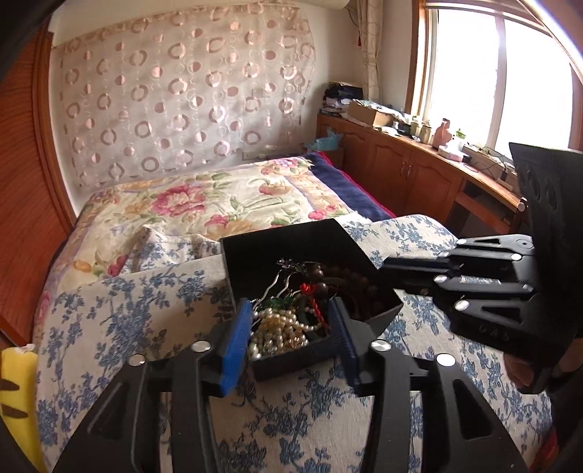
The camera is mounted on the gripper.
In this photo, of the spot at <220, 227> and the spot at <375, 291>, the more distant one is the spot at <220, 227>.
The distance from the camera to the spot at <152, 250> comes out to 0.586 meters.
Between the spot at <261, 199> and the spot at <339, 123>, the one more in the foreground is the spot at <261, 199>.
The spot at <208, 375> is at a depth of 0.064 meters.
Straight-line distance, the spot at <208, 375> to the spot at <339, 123>: 2.032 meters.
